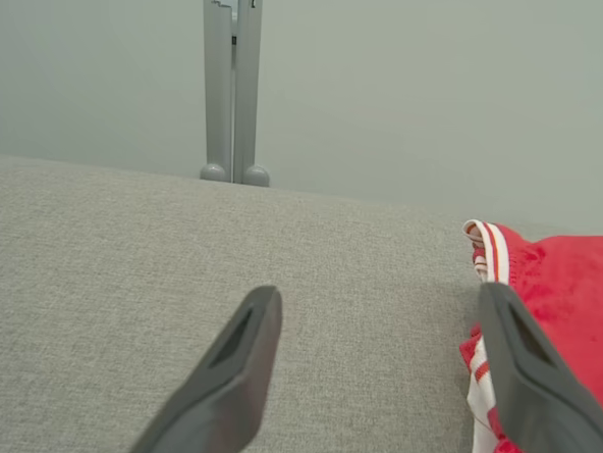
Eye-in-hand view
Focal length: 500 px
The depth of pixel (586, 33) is 25 inches.
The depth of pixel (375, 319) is 12 inches.
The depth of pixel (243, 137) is 28 inches.
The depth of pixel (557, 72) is 26 inches.
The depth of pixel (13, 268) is 12 inches.
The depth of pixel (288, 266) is 13 inches.
